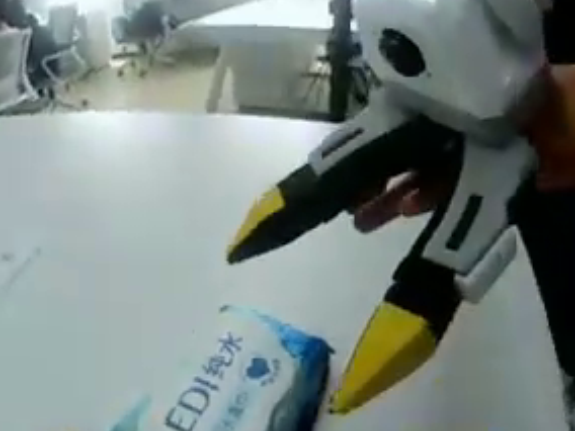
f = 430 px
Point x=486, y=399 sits 301 millimetres from the camera.
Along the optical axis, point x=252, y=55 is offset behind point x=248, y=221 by 2099 millimetres.
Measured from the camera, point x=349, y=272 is 425 millimetres away.
